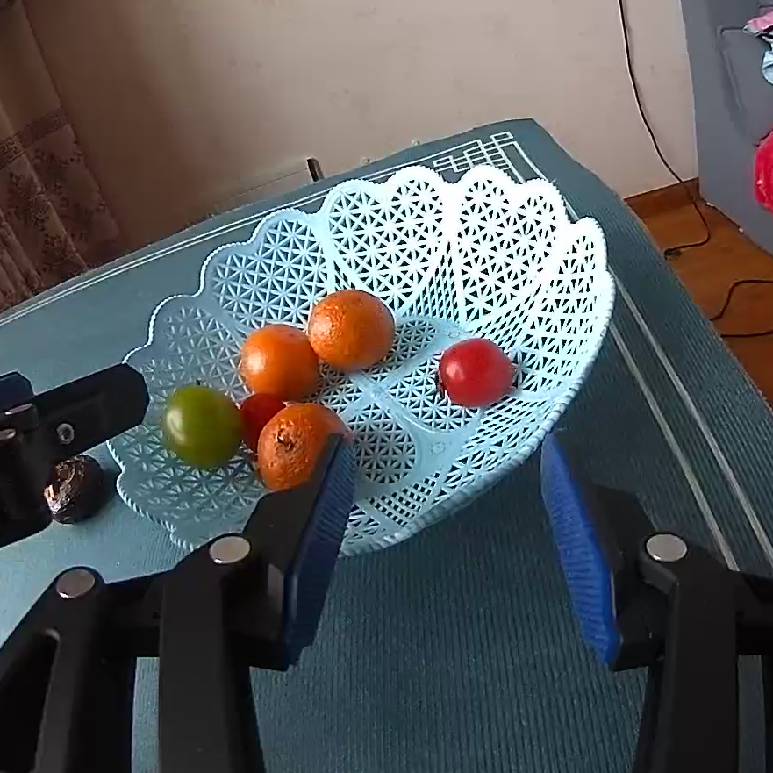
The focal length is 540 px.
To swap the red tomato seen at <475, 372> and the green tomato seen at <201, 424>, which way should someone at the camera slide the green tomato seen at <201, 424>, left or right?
right

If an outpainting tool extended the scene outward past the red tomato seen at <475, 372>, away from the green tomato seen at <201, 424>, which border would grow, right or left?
right

